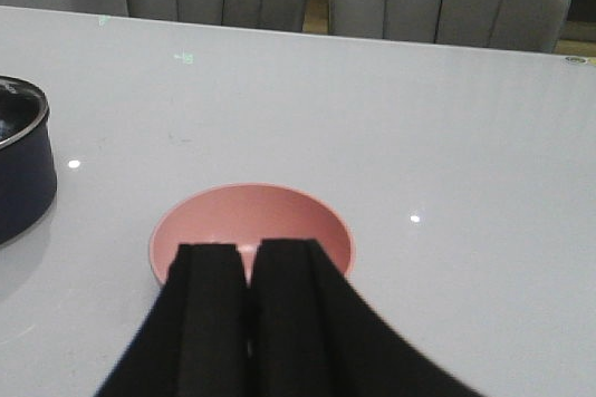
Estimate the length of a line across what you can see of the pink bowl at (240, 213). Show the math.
Physical span ≈ 13.8 cm
Edges: (152, 236), (346, 226)
Span in pixels = sqrt((346 - 152)^2 + (236 - 226)^2) = 194 px
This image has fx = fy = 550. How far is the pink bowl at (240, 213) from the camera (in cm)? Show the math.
Distance = focal length * physical span / span in pixels = 550 * 13.8 / 194 = 39.1 cm
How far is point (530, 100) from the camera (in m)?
0.68
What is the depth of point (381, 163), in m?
0.56
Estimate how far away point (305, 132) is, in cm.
62.1
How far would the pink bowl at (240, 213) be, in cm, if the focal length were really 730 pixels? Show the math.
Distance = focal length * physical span / span in pixels = 730 * 13.8 / 194 = 51.9 cm
